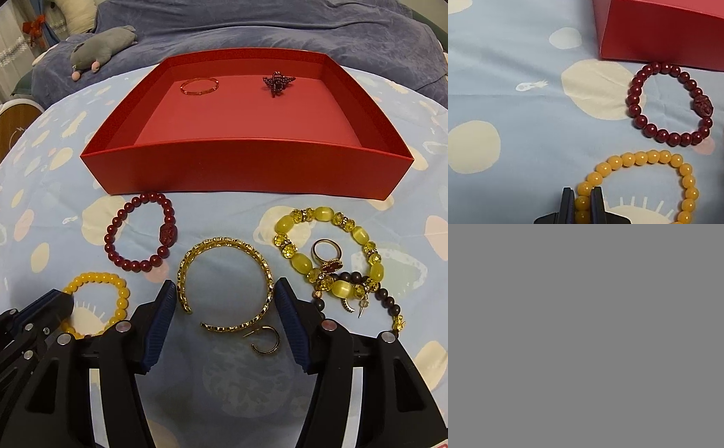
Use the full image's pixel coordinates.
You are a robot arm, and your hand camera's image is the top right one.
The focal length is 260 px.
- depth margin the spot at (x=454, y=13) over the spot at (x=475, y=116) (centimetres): 5.4
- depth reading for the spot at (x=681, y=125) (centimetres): 15.7
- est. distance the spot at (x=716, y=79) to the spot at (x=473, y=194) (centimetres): 18.4
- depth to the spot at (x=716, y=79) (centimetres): 18.6
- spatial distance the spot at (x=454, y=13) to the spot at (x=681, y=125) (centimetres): 20.3
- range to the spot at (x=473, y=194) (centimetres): 11.9
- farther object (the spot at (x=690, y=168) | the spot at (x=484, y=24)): spot at (x=484, y=24)
